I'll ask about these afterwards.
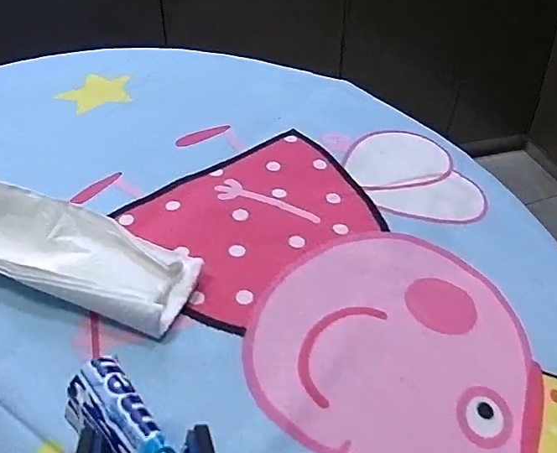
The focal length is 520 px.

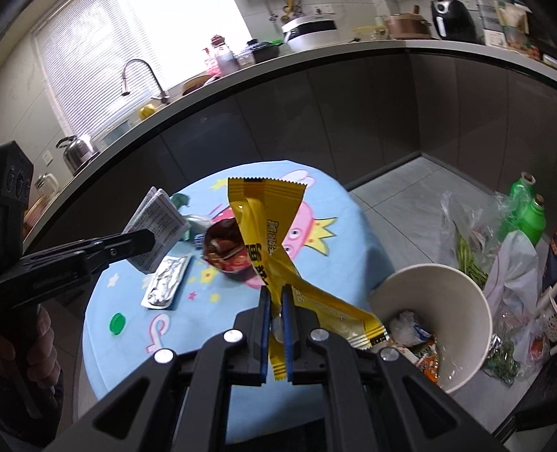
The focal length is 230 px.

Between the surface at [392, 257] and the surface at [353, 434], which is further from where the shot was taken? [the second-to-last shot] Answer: surface at [392, 257]
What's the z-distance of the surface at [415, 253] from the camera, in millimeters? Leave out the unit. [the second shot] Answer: 790
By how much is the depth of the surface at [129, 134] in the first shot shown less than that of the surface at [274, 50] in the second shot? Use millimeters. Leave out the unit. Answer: 700
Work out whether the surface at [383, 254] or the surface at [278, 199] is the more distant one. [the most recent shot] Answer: surface at [383, 254]
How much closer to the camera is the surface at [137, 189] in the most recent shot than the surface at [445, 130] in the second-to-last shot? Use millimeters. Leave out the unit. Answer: 362
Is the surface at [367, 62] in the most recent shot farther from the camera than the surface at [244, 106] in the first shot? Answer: Yes
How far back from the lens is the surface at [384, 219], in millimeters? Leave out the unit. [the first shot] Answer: 223
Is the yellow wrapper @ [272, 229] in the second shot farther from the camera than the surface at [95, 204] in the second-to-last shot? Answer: No
